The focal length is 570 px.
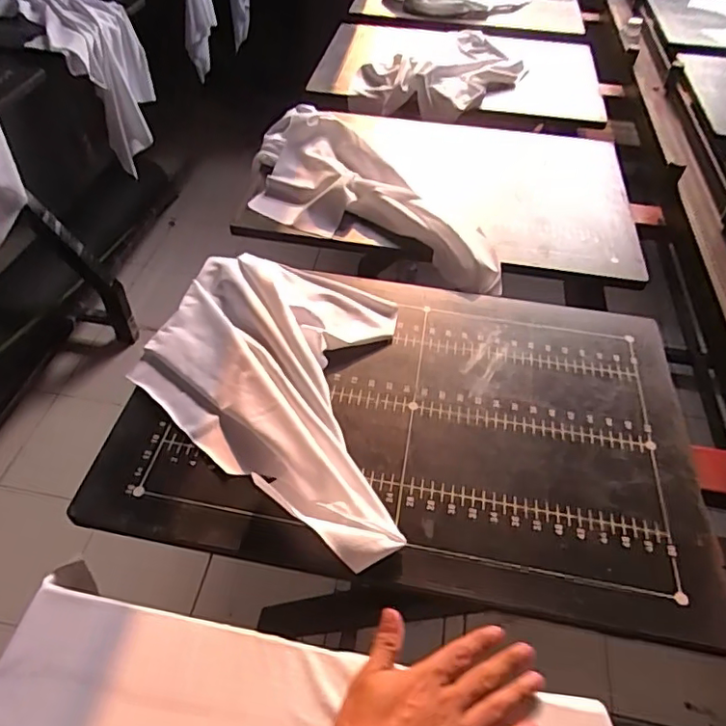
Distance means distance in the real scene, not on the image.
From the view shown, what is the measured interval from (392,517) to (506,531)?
0.108 meters

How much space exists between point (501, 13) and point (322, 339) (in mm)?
1392

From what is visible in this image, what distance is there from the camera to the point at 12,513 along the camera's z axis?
4.980 ft

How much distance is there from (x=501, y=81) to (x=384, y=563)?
1.140m

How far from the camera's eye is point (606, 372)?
2.279 ft

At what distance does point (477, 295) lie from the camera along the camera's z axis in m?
0.774

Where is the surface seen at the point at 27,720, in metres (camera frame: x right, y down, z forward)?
(-0.253, 0.269, 0.427)

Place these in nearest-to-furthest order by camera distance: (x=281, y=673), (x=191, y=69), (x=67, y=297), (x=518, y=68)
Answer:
(x=281, y=673) < (x=518, y=68) < (x=67, y=297) < (x=191, y=69)

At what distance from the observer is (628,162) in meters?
1.421

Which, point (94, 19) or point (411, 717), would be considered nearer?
point (411, 717)

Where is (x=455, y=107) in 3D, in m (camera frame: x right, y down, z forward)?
(0.191, -0.530, 1.184)

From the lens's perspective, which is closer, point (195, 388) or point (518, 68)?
point (195, 388)

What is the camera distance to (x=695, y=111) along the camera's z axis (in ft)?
4.197

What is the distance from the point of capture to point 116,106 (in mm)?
1481

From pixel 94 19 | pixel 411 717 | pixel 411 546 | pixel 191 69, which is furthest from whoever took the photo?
pixel 191 69

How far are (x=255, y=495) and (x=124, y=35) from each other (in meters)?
1.459

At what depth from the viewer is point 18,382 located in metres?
1.861

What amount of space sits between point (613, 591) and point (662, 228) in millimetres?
659

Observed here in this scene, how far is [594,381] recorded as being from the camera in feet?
2.218

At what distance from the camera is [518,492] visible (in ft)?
1.909

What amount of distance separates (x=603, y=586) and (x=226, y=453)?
1.239ft

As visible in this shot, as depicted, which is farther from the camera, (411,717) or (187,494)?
(187,494)

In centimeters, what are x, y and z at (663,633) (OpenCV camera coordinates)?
(25.3, 22.8, 49.9)
